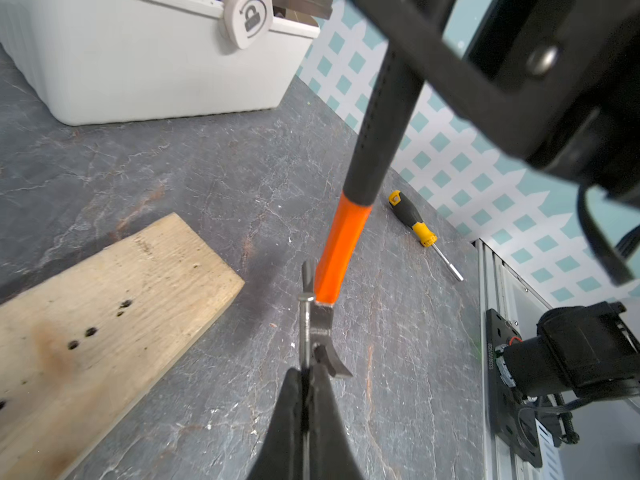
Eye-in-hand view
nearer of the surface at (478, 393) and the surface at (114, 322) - The surface at (114, 322)
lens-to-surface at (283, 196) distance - 354mm
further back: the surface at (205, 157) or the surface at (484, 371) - The surface at (484, 371)
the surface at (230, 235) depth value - 275mm
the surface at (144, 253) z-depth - 180mm
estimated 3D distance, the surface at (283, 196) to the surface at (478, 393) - 346mm
